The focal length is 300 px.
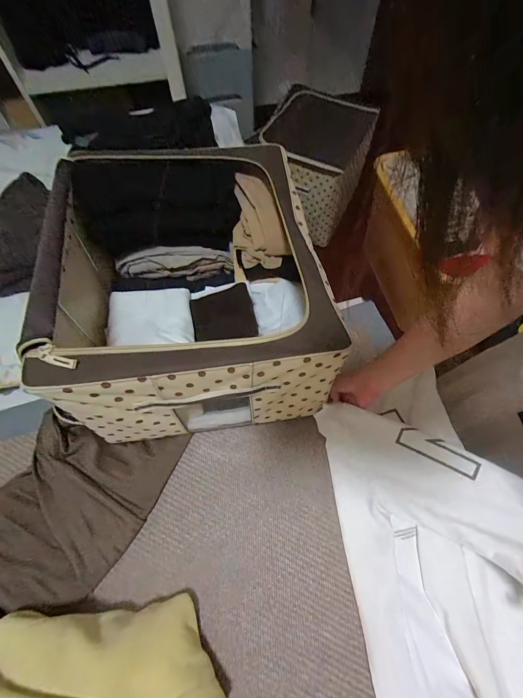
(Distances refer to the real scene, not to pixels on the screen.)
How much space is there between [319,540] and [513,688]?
0.33 m

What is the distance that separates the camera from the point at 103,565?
468 mm

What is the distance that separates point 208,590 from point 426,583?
35.3 cm

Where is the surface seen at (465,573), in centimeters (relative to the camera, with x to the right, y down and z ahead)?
(33.2, 36.5, 43.7)

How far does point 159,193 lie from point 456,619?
2.978ft

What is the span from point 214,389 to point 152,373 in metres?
0.08

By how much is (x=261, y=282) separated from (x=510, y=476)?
54.2 centimetres

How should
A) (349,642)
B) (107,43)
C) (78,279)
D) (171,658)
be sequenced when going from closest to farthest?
1. (171,658)
2. (349,642)
3. (78,279)
4. (107,43)

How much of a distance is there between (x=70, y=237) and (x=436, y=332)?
0.63 m

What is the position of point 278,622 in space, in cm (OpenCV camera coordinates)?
(2.7, 42.9, 43.7)

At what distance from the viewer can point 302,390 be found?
46.2cm

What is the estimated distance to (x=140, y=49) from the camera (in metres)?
1.14

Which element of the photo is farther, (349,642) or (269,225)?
(269,225)

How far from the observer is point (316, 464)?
1.765 feet

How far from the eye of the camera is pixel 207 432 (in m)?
0.57

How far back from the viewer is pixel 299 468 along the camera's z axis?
537 mm

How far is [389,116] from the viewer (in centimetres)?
115.8

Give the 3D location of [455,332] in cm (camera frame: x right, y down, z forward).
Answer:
(30.8, -2.4, 46.2)

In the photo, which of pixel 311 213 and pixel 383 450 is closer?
pixel 383 450

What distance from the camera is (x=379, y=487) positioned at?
1.558ft

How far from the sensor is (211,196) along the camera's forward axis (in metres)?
0.68

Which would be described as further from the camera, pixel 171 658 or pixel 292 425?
pixel 292 425

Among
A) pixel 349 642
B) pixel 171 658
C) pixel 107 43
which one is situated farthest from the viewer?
pixel 107 43
